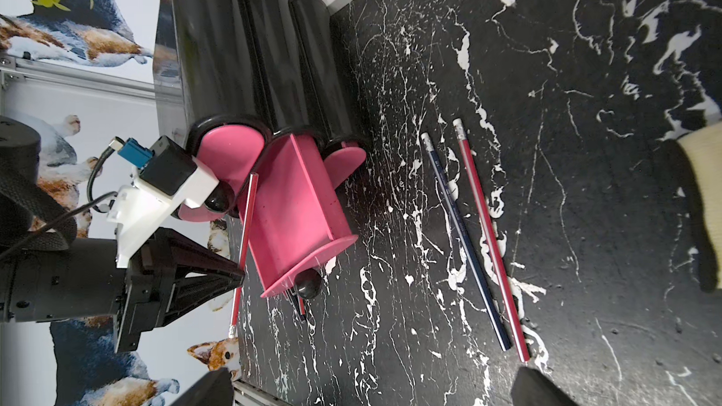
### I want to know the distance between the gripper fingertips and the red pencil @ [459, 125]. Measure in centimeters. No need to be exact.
approx 22 cm

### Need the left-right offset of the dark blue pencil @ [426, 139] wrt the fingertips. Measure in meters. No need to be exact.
Just about 0.05 m right.

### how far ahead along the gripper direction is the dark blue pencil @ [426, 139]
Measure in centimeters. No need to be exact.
About 22 cm, forward only.

